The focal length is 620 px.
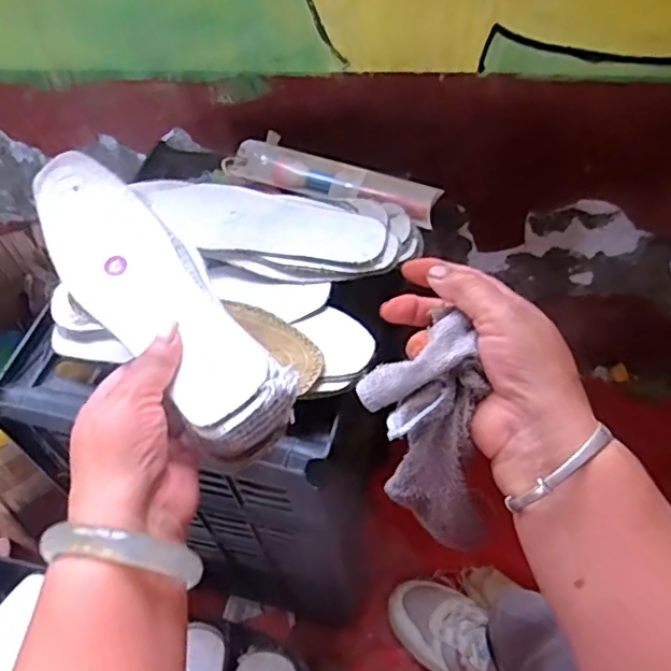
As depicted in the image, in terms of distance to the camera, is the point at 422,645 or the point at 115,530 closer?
the point at 115,530

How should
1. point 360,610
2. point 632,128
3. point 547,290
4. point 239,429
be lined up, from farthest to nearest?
point 547,290, point 360,610, point 632,128, point 239,429

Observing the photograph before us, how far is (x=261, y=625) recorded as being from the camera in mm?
810

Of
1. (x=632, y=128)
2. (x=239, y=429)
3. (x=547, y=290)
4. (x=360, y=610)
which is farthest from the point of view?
(x=547, y=290)

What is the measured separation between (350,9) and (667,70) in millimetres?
327

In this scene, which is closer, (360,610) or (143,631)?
(143,631)

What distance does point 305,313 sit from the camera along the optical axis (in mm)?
483

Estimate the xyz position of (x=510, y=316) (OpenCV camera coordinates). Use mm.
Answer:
(91, -10, 326)

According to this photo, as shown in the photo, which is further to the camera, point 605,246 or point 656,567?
point 605,246

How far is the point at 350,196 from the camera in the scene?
0.57 metres

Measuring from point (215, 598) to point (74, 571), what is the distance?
0.61m

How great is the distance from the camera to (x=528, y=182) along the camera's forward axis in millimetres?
762

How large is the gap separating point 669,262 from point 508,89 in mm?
349

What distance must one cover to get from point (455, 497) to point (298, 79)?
0.51 m

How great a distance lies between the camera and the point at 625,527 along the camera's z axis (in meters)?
0.29

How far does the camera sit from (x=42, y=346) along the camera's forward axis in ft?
1.68

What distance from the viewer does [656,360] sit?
1.01 m

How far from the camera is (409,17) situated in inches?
24.78

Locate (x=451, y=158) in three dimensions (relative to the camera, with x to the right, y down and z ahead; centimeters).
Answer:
(13.8, -21.1, 74.4)

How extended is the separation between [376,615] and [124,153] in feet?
2.23

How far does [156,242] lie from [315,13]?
1.205 feet

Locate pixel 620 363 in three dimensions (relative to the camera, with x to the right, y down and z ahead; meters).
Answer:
(0.468, 0.047, 1.024)

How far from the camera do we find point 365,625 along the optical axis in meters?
0.80
